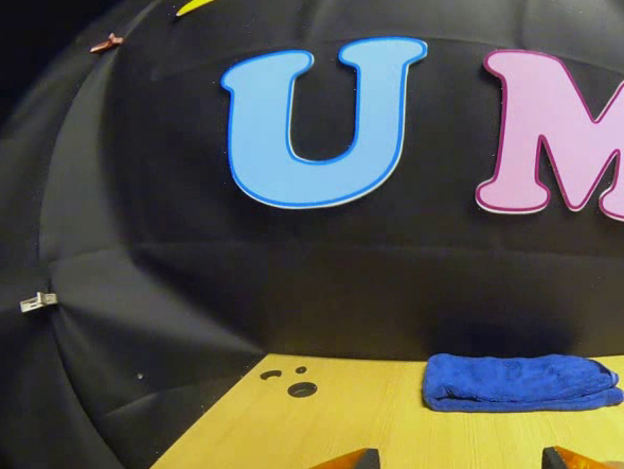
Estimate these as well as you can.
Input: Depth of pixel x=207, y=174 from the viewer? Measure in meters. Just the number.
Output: 0.612
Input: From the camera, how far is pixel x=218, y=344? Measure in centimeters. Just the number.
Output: 74.0
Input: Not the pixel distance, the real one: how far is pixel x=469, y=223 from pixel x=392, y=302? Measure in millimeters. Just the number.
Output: 212
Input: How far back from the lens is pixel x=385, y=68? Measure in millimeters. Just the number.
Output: 482
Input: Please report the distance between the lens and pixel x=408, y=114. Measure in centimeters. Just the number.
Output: 48.8
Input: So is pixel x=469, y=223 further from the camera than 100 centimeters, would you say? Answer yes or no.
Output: no
